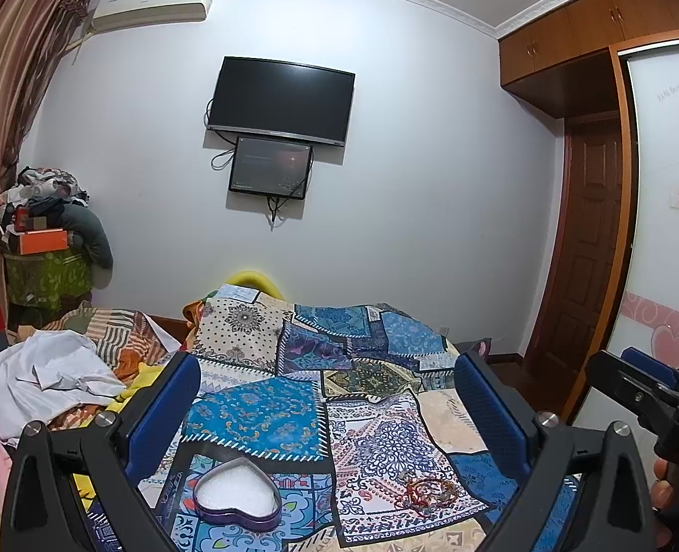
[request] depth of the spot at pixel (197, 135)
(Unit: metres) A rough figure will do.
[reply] 1.4 meters
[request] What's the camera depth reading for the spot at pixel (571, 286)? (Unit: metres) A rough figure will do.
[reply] 1.7 meters
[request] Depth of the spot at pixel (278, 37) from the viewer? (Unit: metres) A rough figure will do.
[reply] 1.3 meters
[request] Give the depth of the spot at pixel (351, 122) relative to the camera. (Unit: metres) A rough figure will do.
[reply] 1.5 meters
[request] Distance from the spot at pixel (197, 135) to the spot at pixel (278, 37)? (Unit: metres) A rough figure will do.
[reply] 0.7 meters
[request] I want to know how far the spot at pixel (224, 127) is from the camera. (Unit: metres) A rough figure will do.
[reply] 1.3 meters
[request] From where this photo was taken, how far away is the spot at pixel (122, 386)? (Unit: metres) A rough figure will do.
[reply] 0.6 meters
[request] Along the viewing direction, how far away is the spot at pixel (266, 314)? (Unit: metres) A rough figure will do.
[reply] 0.8 meters
